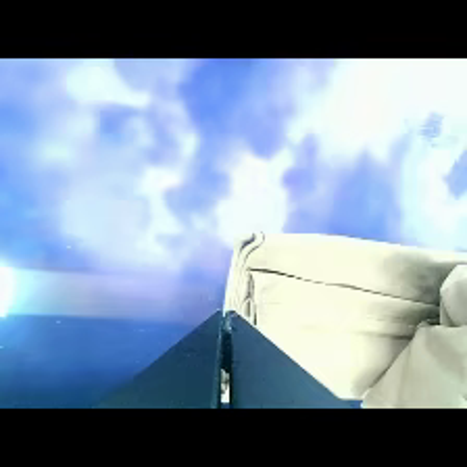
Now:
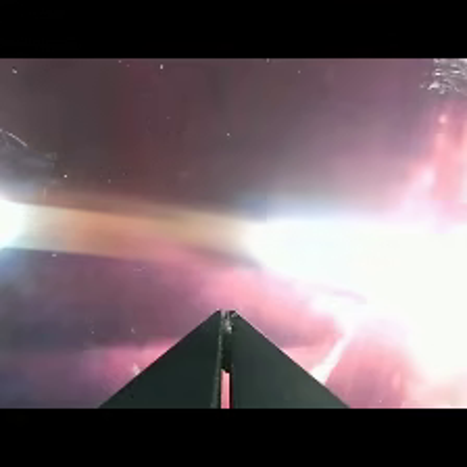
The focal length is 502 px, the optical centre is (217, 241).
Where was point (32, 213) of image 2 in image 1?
[39, 281]
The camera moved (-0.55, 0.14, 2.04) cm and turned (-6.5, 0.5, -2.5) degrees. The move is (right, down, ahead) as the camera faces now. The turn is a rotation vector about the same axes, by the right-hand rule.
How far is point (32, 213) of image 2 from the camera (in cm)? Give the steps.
In image 1: (39, 281)
Lens distortion: small
Corrected for the turn = (39, 281) rotated by (6.5, -0.5, 2.5) degrees = (34, 216)
Disparity in y = 216 - 213 = 3 px, too small to triangulate
Estimated depth ≈ 33.6 cm
